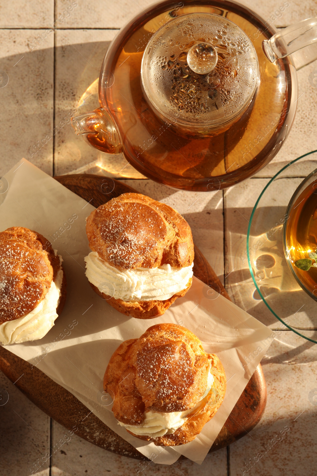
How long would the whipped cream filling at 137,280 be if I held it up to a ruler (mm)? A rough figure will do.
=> 63 millimeters
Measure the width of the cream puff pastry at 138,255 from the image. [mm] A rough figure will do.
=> 69 millimeters
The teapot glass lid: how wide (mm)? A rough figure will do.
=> 62 millimeters
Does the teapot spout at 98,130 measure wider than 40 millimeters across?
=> No
